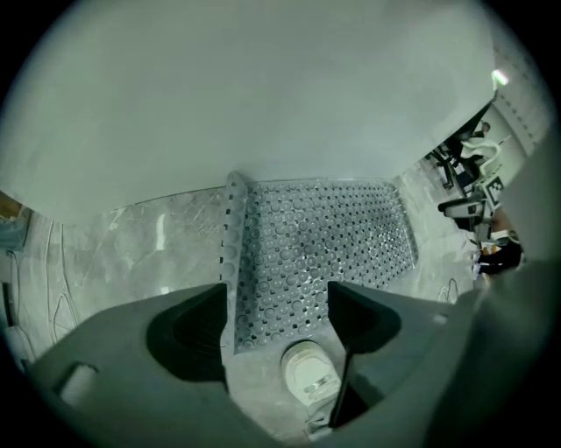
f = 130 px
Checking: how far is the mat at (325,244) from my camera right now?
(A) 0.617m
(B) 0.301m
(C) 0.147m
B

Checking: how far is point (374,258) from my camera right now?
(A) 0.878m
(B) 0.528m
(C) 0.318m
C

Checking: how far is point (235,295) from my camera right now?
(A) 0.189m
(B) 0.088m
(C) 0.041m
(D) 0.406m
A

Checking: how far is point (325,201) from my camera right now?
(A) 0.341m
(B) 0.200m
A

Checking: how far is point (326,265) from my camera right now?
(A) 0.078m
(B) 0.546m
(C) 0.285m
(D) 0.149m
C

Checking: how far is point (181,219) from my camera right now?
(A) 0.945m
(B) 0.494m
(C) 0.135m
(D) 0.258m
D

